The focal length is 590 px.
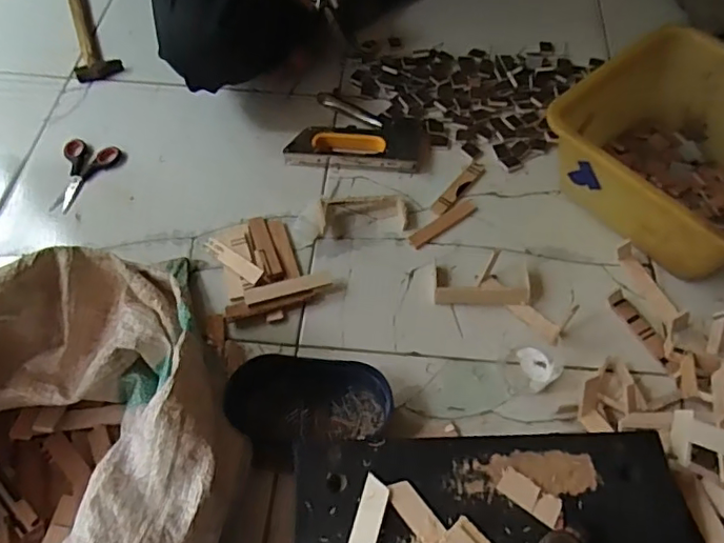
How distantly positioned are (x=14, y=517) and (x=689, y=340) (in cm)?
67.7

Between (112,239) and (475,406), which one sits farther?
(112,239)

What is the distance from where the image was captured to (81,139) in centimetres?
78.1

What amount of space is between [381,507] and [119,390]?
292 mm

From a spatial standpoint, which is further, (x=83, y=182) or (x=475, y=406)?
(x=83, y=182)

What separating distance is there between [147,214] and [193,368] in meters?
0.33

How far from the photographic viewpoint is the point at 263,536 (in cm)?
53.6

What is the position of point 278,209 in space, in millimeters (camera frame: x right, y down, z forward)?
(-104, -77, 737)

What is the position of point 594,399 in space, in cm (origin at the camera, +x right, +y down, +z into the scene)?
(22.4, 12.3, 57.0)

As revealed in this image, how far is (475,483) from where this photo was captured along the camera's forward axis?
43.1 cm

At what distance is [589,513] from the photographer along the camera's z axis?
42.1cm

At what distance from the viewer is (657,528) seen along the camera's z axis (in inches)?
16.45

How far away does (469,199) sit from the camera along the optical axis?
0.74 meters

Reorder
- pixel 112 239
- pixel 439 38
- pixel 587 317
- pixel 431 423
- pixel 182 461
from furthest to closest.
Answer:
pixel 439 38 → pixel 112 239 → pixel 587 317 → pixel 431 423 → pixel 182 461

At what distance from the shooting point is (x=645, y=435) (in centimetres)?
44.9

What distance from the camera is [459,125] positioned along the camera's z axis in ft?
2.60

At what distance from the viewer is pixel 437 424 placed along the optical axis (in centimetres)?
58.5

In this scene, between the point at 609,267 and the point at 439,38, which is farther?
the point at 439,38

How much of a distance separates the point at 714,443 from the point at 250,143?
61.3cm

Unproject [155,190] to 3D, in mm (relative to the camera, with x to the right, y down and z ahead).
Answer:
(-263, -102, 753)

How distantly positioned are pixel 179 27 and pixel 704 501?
0.70 meters

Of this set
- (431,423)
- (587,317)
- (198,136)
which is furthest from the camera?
(198,136)

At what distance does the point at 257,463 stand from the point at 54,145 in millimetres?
507
